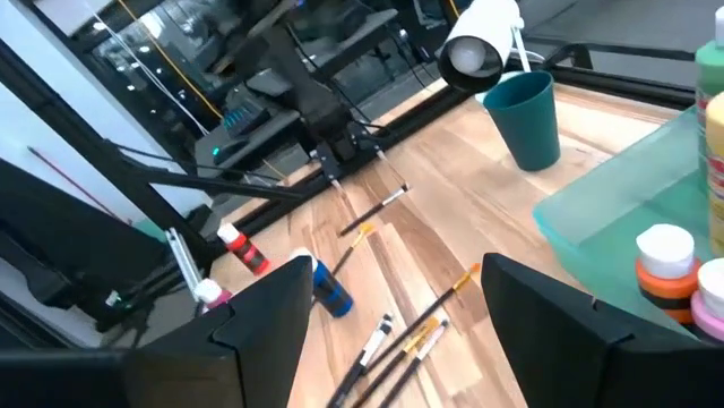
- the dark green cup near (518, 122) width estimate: 0.068 m
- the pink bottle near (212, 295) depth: 0.479 m
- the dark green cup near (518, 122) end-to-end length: 0.123 m
